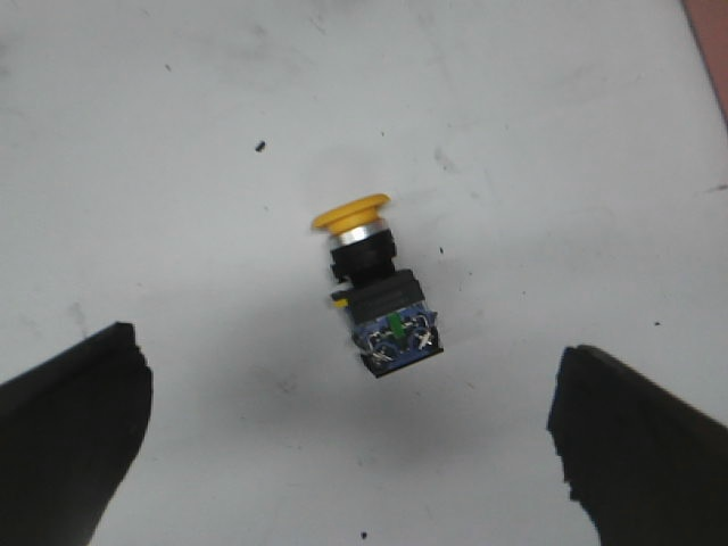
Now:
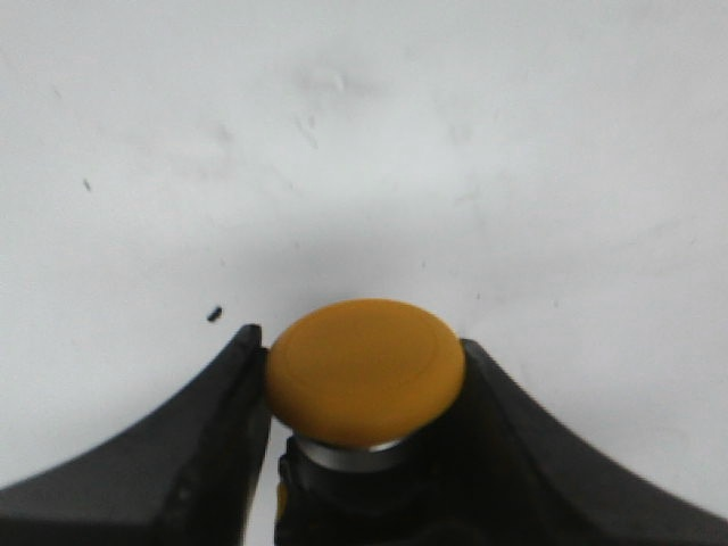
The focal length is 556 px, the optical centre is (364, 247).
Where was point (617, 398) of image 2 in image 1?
[557, 189]
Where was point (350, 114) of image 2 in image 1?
[346, 5]
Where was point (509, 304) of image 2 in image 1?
[472, 129]
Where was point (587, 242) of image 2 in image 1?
[525, 81]
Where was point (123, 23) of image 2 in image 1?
out of view
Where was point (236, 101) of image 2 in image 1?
[264, 3]
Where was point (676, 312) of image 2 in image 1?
[596, 125]
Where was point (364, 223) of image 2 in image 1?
[363, 80]
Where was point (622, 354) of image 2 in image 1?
[559, 158]
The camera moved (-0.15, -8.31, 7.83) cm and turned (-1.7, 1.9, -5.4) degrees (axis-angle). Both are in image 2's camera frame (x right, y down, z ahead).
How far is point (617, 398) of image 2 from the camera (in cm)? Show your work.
Match in image 1: (557, 189)
Lens distortion: small
With the camera's turn undone = (557, 189) rotated by (1.7, -1.9, 5.4) degrees = (542, 190)
Parallax in y = 190 − 398 = -208 px
Pixels from centre = 190 − 247 = -57 px
Depth = (focal length × move down − pixels from centre × move ahead) ÷ parallax = (556 × (-8.31) − (-57) × 7.83) ÷ (-208) = (-4620.36 − (-446.31)) ÷ (-208) = -4174.05 ÷ (-208) = 20.1 cm
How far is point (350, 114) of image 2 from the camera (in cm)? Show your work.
Match in image 1: (346, 5)
Lens distortion: small
With the camera's turn undone = (346, 5) rotated by (1.7, -1.9, 5.4) degrees = (351, -17)
Parallax in y = -17 − 114 = -131 px
Pixels from centre = -17 − 247 = -264 px
Depth = (focal length × move down − pixels from centre × move ahead) ÷ parallax = (556 × (-8.31) − (-264) × 7.83) ÷ (-131) = (-4620.36 − (-2067.12)) ÷ (-131) = -2553.24 ÷ (-131) = 19.5 cm
